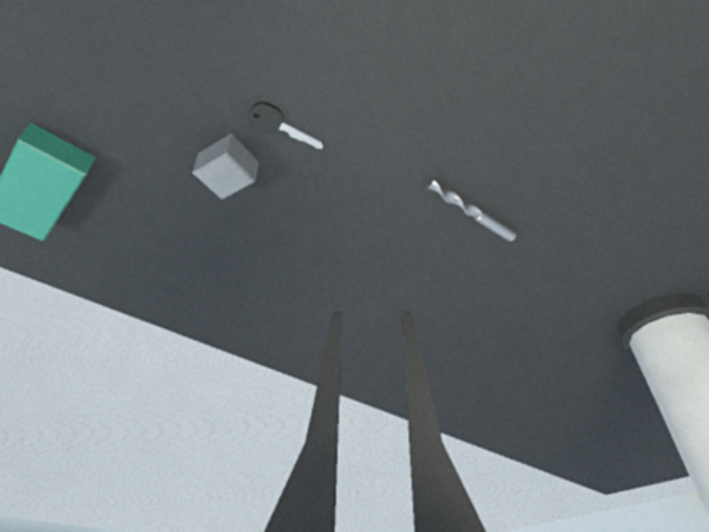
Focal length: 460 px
Of the two, the block at x=226, y=166 and the spot at pixel x=159, y=287, which is closest to the camera?
Answer:
block at x=226, y=166
Work out how far the block at x=226, y=166 is from the key at x=274, y=123. (in meters) Number only.
Answer:
0.042
Range to the spot at pixel x=128, y=110? (in meters) Number only.
Answer:
0.297
Does the spot at pixel x=481, y=320 sit beyond the 0.2 meters mark from the camera? Return a boolean.
Answer:
True
Estimate depth: the spot at pixel x=607, y=398. (in meters) Number only.
Answer:
0.658
How much distance separates the camera from the key at x=274, y=123? (in meters) Number only.
Answer:
0.304
What is the distance between the camera and the spot at pixel x=532, y=344? (in meters) Number only.
Answer:
0.537
